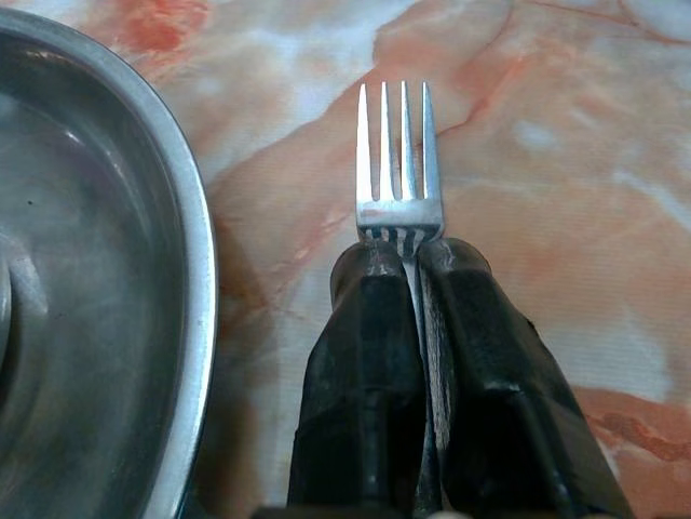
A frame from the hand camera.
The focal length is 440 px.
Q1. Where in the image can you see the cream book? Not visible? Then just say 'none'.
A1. none

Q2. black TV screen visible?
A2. no

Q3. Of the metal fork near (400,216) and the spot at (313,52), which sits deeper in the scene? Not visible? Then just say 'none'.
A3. spot at (313,52)

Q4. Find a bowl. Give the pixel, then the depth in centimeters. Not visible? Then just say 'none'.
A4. (97,280), 11 cm

